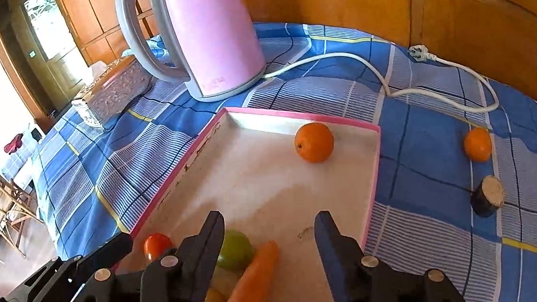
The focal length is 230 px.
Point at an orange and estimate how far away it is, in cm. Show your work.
Location: (315, 141)
Opposite edges: (314, 122), (314, 162)
Apparent size = 162 - 122 = 40 px
Actual size ≈ 3.8 cm
Distance from the camera = focal length · actual size / apparent size = 230 · 3.8 / 40 = 21.9 cm
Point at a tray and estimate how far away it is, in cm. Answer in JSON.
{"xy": [243, 169], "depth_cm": 24.4}
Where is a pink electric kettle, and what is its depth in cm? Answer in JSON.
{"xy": [202, 19], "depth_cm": 26.3}
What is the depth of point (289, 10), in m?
0.404
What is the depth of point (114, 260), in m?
0.130
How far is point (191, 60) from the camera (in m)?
0.299
